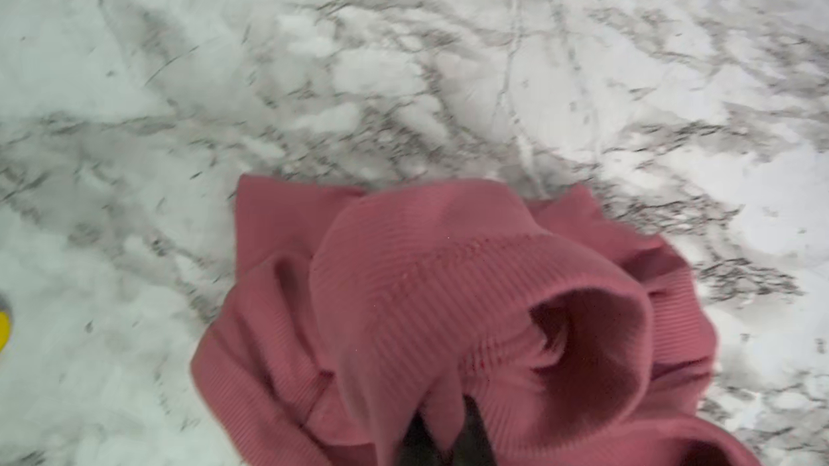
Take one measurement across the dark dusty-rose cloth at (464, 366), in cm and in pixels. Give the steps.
True span ≈ 24.9 cm
Edge pixels: (192, 362), (711, 371)
Span in the image = √((711 - 192)² + (371 - 362)²) = 519 px
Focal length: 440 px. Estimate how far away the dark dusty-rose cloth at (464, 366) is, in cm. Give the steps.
Depth = focal length · true span / span in the image = 440 · 24.9 / 519 = 21.1 cm
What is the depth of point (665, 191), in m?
0.283
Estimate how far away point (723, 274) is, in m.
0.270
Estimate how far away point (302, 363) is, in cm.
19.9
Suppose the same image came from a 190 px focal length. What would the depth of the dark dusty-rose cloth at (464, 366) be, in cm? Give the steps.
Depth = focal length · true span / span in the image = 190 · 24.9 / 519 = 9.1 cm
